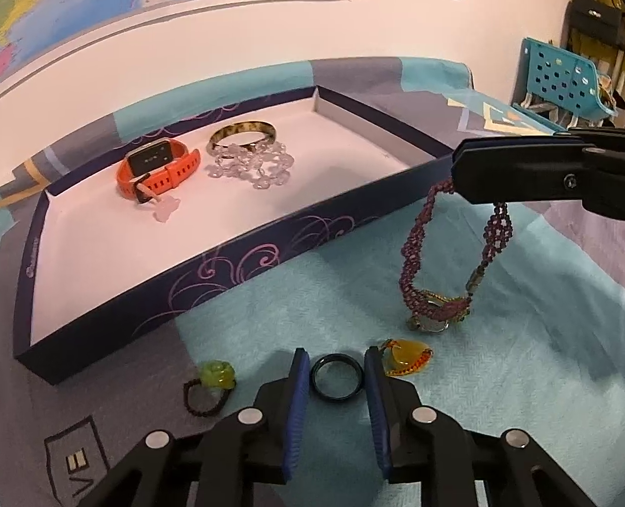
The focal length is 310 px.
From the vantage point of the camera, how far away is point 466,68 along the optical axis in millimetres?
496

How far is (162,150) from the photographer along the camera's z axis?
9.47 inches

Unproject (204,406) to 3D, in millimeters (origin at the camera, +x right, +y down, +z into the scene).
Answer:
(-46, 63, 113)

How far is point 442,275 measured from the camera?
15.9 centimetres

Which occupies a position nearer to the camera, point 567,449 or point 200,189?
point 567,449

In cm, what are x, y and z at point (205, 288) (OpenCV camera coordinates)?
(-5.2, 1.7, 14.4)

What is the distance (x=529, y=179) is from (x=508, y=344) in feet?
0.30

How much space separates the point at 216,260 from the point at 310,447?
90 millimetres

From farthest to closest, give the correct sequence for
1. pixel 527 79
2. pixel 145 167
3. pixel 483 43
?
pixel 527 79, pixel 483 43, pixel 145 167

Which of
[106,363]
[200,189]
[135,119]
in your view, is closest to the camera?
[106,363]

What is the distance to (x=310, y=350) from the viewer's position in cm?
13.2

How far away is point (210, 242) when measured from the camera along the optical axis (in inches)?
7.04

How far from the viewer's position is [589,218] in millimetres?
199

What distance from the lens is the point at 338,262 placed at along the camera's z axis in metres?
0.17

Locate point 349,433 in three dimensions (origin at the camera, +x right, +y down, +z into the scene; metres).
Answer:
(0.014, 0.070, 0.105)

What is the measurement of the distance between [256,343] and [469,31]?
0.70m

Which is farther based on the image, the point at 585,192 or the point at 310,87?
the point at 310,87

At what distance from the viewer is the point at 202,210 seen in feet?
0.66

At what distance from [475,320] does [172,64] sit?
0.38 metres

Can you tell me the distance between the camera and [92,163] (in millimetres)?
219

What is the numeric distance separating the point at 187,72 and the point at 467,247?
0.35 m

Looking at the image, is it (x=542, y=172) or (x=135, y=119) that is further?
(x=135, y=119)

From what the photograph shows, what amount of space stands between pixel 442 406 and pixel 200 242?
0.16m
